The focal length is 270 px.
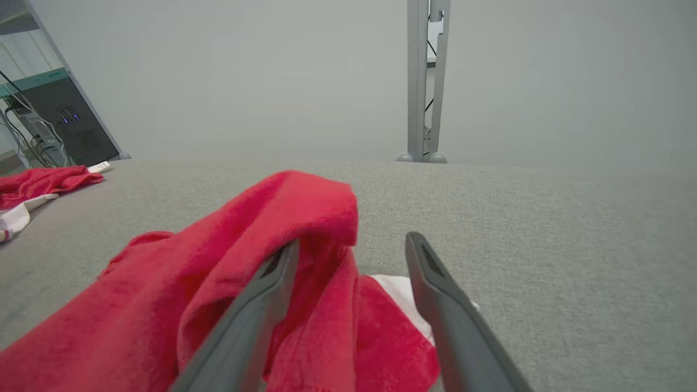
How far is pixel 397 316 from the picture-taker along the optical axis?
0.148 meters

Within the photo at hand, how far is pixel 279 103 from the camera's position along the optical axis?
63.3 cm

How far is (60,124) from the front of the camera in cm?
122.3

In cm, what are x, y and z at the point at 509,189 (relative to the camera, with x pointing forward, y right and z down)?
(25.8, 15.7, -2.7)

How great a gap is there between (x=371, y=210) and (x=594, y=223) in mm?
179

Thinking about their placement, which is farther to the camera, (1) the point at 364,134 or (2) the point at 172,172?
(1) the point at 364,134

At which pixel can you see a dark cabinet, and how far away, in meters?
[73, 128], 1.285 meters

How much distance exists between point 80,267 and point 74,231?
0.084 meters

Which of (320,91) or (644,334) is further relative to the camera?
(320,91)

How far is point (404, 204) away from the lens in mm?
249

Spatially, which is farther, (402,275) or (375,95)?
(375,95)

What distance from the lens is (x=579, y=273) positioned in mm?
170

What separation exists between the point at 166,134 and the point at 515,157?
3.089ft

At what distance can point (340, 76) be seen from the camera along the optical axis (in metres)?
0.556

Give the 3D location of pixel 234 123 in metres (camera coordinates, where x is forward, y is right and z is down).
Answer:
(0.706, -0.299, -0.246)

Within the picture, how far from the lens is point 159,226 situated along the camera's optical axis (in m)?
0.265

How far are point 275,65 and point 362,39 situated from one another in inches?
7.98

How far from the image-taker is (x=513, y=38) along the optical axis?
1.440 ft
